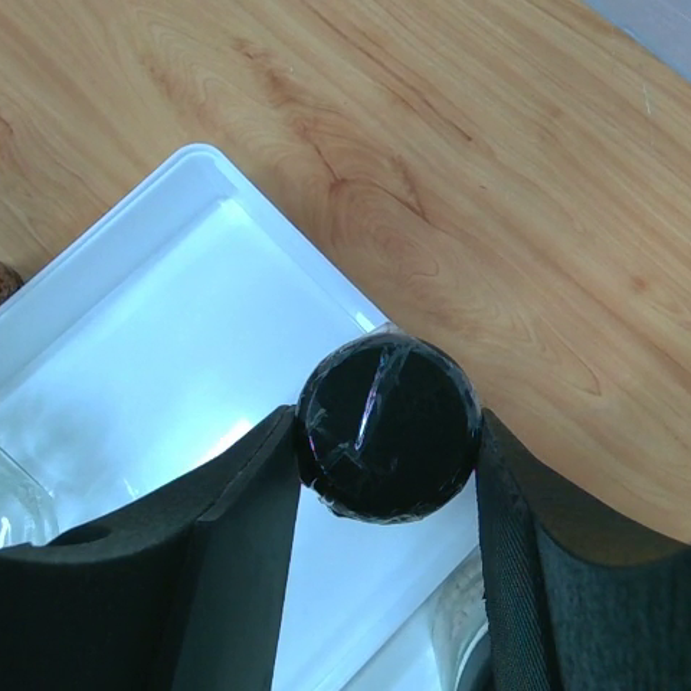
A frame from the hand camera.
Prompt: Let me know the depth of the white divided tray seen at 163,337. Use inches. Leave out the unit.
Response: 10

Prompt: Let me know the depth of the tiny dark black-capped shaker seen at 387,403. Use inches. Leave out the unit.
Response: 5

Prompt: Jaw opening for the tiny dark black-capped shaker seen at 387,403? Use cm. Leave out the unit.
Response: 4

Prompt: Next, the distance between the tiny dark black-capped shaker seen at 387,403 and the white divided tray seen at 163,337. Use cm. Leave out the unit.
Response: 17

